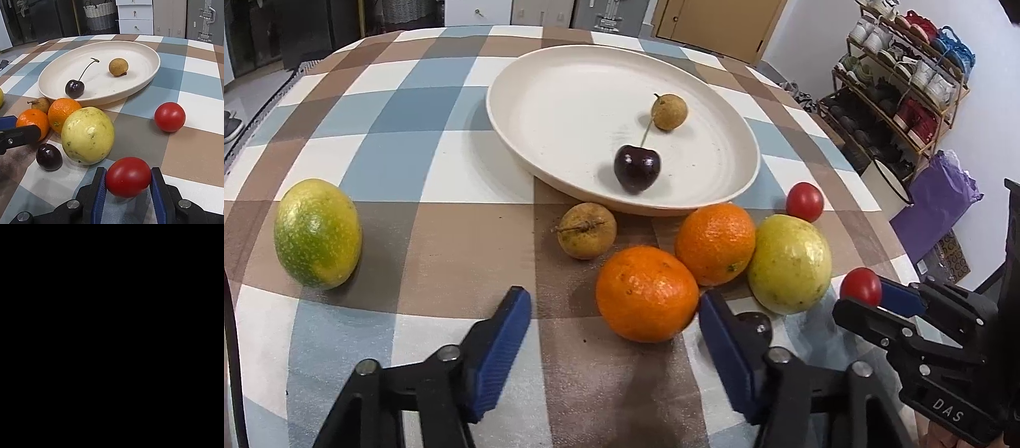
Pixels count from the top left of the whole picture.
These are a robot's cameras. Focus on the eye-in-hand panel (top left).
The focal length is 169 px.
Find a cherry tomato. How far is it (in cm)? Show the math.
Pixel: (169, 117)
Edges: (158, 106), (180, 128)
Span in the image = sqrt((180 - 158)^2 + (128 - 106)^2) = 31 px
True span: about 3.7 cm
Distance from the camera = focal length * true span / span in the image = 169 * 3.7 / 31 = 20.2 cm
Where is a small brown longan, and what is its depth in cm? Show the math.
Pixel: (118, 67)
Edges: (108, 67), (128, 67)
Span in the image = 128 - 108 = 20 px
True span: about 3.5 cm
Distance from the camera = focal length * true span / span in the image = 169 * 3.5 / 20 = 29.6 cm
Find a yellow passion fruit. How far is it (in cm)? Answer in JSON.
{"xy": [87, 136], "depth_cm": 15.1}
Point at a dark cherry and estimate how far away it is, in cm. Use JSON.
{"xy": [75, 88], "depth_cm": 25.0}
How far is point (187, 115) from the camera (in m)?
0.225
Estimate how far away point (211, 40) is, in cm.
138.7
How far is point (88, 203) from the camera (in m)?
0.078
